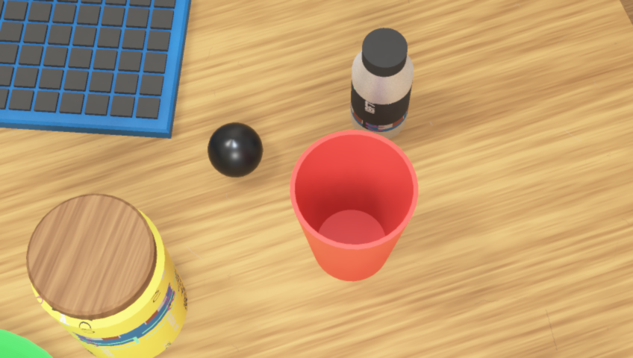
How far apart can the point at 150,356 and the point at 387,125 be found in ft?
0.759

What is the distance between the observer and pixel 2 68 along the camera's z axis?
2.446 feet

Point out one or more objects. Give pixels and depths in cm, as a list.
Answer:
- ball (235, 150): 69.4 cm
- bottle (381, 83): 66.3 cm

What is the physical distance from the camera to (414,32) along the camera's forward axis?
2.530ft

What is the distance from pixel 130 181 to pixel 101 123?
4.8 centimetres

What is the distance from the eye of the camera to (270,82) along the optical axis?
0.756m

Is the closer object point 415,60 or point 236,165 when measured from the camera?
point 236,165

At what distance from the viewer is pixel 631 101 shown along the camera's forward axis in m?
0.745

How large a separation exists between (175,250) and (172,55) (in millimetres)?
152

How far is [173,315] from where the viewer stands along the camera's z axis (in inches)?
25.39

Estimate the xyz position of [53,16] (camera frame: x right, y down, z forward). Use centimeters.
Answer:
(-20.2, -12.5, 76.2)

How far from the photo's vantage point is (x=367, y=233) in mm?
704

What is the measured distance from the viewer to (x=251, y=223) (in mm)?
713

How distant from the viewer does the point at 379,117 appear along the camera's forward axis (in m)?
0.700

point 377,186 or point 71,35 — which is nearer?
point 377,186

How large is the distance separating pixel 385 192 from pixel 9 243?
0.272 meters

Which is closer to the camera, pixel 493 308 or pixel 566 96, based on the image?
pixel 493 308

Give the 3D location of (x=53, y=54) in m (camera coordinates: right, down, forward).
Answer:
(-0.199, -0.094, 0.749)
